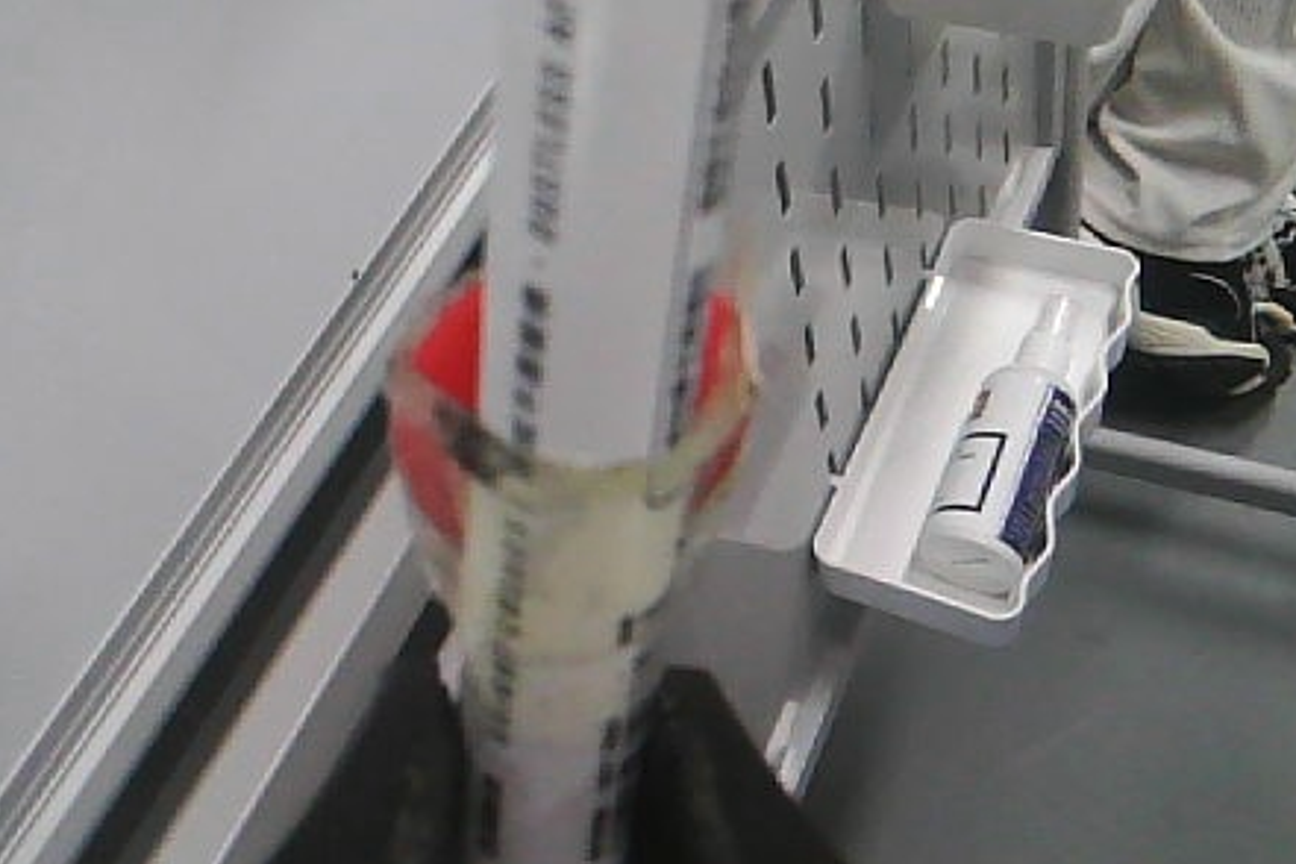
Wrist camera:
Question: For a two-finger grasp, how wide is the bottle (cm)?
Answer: 4.4

